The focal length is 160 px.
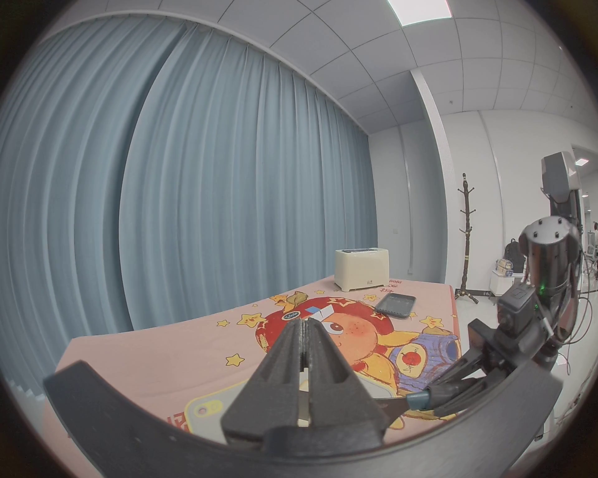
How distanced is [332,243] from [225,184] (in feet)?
4.00

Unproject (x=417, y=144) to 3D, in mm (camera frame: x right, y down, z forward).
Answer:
(1942, -1531, 2034)

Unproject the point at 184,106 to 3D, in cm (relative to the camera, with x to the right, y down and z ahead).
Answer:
(-68.2, -78.5, 66.5)

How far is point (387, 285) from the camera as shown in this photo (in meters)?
0.64

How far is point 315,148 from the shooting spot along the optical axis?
1.57 metres

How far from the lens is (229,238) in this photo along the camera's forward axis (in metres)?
0.95

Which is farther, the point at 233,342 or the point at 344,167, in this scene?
the point at 344,167

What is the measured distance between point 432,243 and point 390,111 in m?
2.17

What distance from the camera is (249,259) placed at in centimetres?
106.8

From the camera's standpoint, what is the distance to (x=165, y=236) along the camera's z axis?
0.69 meters

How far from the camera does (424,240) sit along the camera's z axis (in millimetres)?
2147

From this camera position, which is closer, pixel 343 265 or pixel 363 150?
pixel 343 265

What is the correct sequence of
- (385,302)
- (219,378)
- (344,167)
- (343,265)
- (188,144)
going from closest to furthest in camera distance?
(219,378), (385,302), (343,265), (188,144), (344,167)

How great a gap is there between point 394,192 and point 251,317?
2869mm

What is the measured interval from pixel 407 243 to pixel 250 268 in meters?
2.48

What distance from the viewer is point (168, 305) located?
67.0cm

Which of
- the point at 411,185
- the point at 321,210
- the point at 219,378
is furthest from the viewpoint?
the point at 411,185

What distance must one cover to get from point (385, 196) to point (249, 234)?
2.49 meters

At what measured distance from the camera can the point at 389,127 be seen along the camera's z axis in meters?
2.30

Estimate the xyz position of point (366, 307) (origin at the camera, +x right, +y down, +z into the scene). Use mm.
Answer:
(217, 225, 472)

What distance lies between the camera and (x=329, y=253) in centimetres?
171.2

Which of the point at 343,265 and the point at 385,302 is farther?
the point at 343,265

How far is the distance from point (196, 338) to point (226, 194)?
84.8 cm
